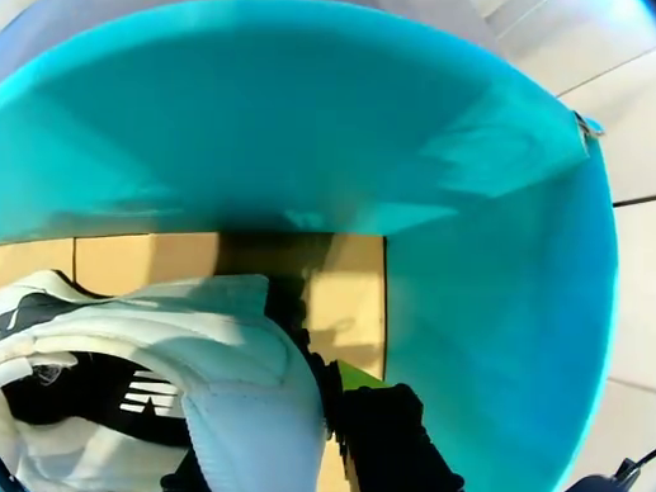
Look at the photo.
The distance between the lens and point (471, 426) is 7.7 cm.
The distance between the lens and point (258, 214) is 11.8 cm.
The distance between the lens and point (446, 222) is 10.7 cm.
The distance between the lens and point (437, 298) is 11.2 cm.
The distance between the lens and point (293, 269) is 15.4 cm.
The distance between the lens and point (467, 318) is 9.1 cm.
